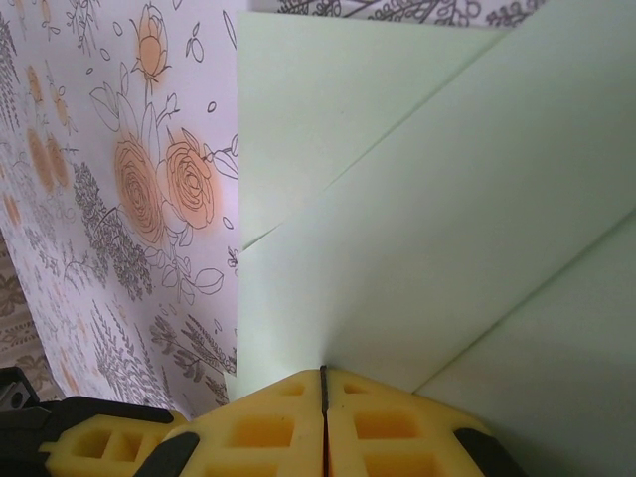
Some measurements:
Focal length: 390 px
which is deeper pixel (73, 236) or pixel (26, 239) pixel (26, 239)
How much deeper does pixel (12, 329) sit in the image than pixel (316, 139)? 522 mm
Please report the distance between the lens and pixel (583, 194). 49 mm
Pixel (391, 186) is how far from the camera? 66 mm
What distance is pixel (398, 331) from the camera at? 74 mm
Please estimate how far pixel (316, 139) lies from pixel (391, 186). 18 mm
